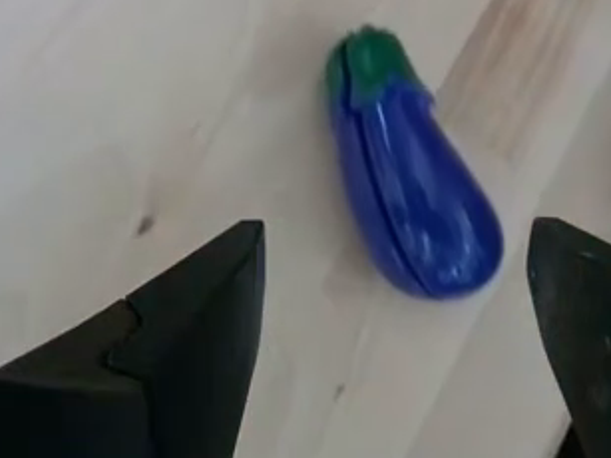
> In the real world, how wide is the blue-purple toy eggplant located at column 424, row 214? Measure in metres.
0.029 m, roughly.
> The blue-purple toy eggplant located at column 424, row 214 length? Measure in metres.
About 0.070 m, I think.
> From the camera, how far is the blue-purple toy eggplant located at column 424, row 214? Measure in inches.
6.2 in.
